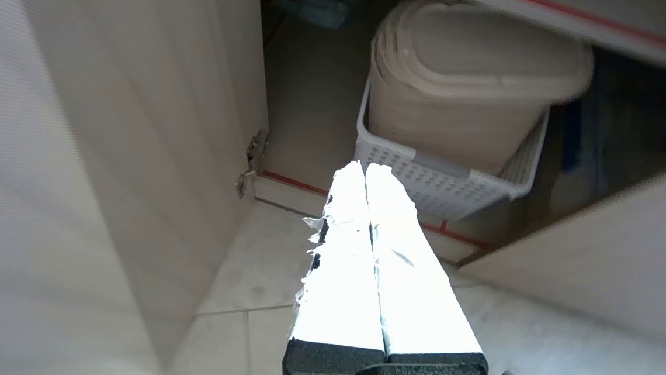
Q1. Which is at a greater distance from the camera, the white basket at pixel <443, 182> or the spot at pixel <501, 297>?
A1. The spot at pixel <501, 297>.

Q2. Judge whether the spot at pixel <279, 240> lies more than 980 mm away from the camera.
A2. Nope.

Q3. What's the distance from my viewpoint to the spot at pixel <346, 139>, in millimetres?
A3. 745 mm.

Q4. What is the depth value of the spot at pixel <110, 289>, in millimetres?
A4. 337 mm.

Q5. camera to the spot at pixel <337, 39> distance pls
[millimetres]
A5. 848 mm.

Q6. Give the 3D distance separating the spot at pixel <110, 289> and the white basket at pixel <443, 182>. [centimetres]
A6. 45 cm.

